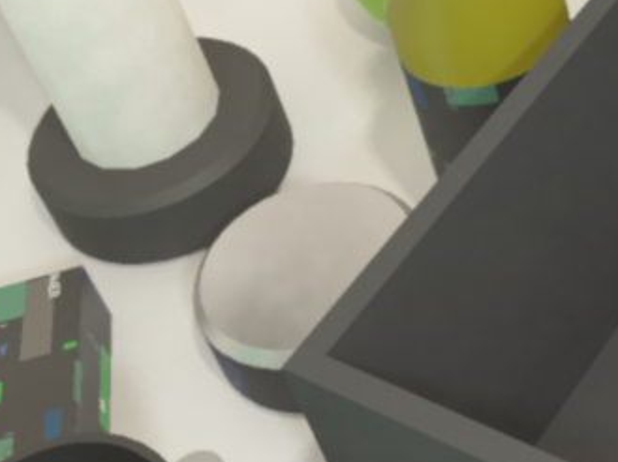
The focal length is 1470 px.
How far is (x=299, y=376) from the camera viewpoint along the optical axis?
362 millimetres

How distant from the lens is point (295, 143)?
0.609 meters

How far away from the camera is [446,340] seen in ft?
1.336

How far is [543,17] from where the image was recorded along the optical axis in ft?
1.459

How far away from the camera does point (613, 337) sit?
1.608 ft

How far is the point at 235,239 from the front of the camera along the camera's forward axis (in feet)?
1.731

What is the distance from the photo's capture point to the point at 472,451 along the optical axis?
332 millimetres
